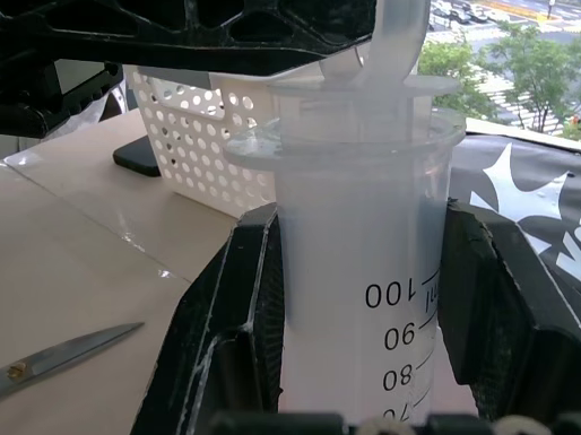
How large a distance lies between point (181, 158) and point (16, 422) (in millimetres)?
206

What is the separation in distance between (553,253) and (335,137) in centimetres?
23.0

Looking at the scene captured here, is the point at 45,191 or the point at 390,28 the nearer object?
the point at 390,28

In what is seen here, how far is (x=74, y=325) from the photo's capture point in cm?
28.6

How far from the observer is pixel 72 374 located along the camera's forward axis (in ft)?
0.835

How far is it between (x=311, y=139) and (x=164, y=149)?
0.309 meters

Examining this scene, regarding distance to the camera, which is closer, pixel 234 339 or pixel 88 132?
pixel 234 339

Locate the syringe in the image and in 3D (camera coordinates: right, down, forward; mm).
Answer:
(356, 266), at (12, 9, 82)

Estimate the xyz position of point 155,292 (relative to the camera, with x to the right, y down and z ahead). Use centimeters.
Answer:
(-8.9, 5.0, 30.3)

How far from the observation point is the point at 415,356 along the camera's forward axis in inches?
3.67

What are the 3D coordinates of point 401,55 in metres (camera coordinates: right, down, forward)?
(0.019, -0.027, 0.074)

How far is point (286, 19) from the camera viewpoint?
0.235ft

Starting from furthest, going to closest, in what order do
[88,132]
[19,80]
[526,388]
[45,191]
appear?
[88,132] > [45,191] > [19,80] > [526,388]

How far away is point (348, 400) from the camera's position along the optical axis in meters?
0.095

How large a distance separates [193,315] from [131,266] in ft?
0.923

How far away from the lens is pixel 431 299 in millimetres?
90

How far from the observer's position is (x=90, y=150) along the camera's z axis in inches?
19.64

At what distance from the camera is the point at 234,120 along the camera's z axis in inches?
11.99
